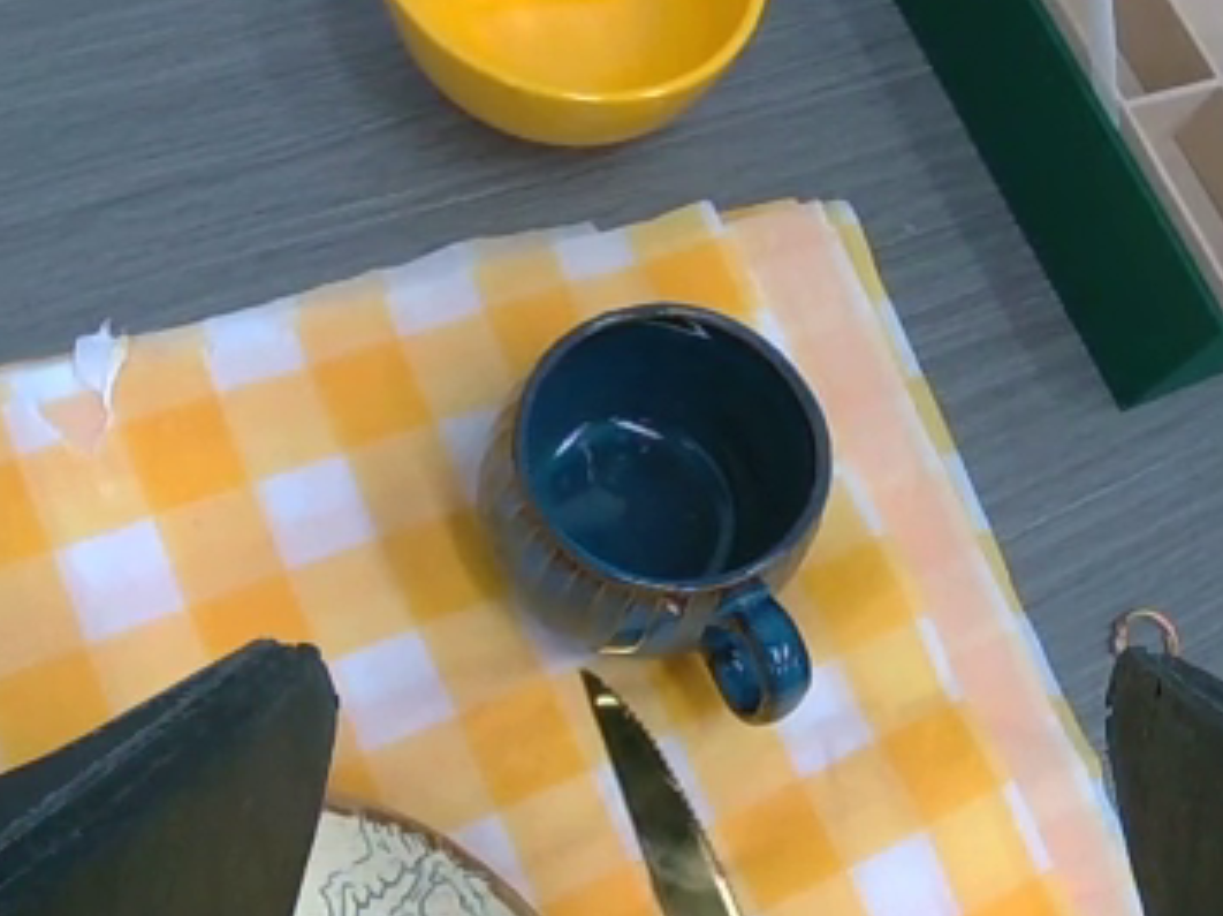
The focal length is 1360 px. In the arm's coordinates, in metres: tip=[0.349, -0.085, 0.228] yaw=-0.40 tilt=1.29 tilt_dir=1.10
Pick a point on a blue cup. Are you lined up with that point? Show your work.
Blue cup: pixel (654, 468)
Where the gripper would land, going straight down: (529, 901)
Offset right in the picture ≈ 0.028 m
Offset up in the picture ≈ 0.117 m
Picture right, in the arm's axes = (cos(yaw), sin(yaw)) = (cos(-0.40), sin(-0.40)) = (0.921, -0.389)
Picture up, in the arm's axes = (-sin(yaw), cos(yaw)) = (0.389, 0.921)
Move = offset right × picture right + offset up × picture up = 0.028 × (0.921, -0.389) + 0.117 × (0.389, 0.921) = (0.071, 0.097) m
New position = tip + move = (0.349, -0.085) + (0.071, 0.097) = (0.420, 0.012) m
Distance to move = √(0.071² + 0.097²) = 0.120 m
Lined up (within 0.02 m)? 0.120 ≥ 0.02, so no
